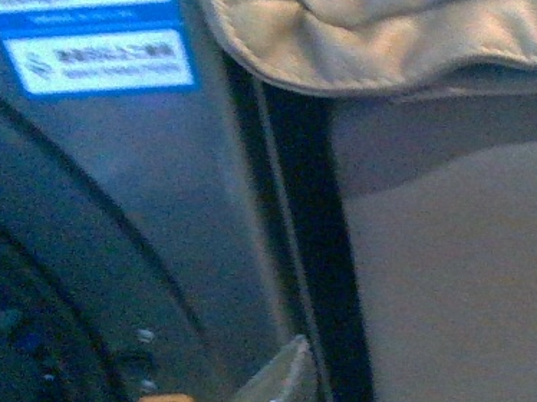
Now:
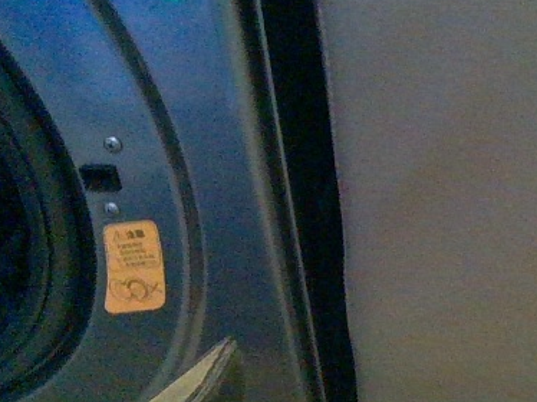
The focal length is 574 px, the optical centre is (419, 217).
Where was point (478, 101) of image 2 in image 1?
[509, 283]
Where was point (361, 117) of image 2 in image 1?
[390, 296]
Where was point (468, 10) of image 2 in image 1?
[498, 208]
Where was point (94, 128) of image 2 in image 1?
[125, 322]
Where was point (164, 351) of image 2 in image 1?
out of view
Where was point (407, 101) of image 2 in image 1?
[436, 284]
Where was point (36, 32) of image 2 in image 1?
[66, 249]
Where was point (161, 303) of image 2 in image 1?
out of view
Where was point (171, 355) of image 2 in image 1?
out of view
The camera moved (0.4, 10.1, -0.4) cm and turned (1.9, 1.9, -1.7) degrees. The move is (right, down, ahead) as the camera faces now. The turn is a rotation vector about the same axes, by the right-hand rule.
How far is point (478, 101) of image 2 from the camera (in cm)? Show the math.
Match in image 1: (509, 283)
Lens distortion: small
Corrected for the turn = (509, 283) rotated by (-1.9, -1.9, 1.7) degrees = (488, 304)
Parallax in y = 304 − 101 = 203 px
Pixels from centre = 304 − 217 = 87 px
Depth = (focal length × move down − pixels from centre × move ahead) / parallax = (574 × 10.1 − 87 × (-0.4)) / 203 = (5797.4 − (-34.8)) / 203 = 5832.2 / 203 = 28.7 cm
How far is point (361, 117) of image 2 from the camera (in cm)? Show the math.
Match in image 1: (390, 296)
Lens distortion: small
Corrected for the turn = (390, 296) rotated by (-1.9, -1.9, 1.7) degrees = (368, 315)
Parallax in y = 315 − 117 = 198 px
Pixels from centre = 315 − 217 = 98 px
Depth = (focal length × move down − pixels from centre × move ahead) / parallax = (574 × 10.1 − 98 × (-0.4)) / 198 = (5797.4 − (-39.2)) / 198 = 5836.6 / 198 = 29.5 cm
